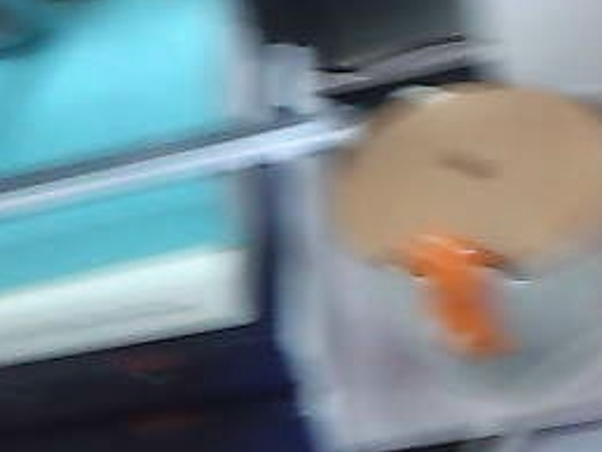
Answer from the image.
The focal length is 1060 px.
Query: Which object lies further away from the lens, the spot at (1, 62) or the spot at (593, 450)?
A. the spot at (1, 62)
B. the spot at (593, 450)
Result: A
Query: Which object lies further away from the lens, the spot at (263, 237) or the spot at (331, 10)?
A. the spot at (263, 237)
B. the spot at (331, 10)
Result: B
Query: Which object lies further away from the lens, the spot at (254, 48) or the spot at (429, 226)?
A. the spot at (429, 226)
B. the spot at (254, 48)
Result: B
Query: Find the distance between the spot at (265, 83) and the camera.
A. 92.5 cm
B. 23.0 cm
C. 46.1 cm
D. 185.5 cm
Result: C
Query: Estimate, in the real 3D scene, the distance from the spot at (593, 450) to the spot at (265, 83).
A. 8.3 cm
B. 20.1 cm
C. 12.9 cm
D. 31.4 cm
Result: B
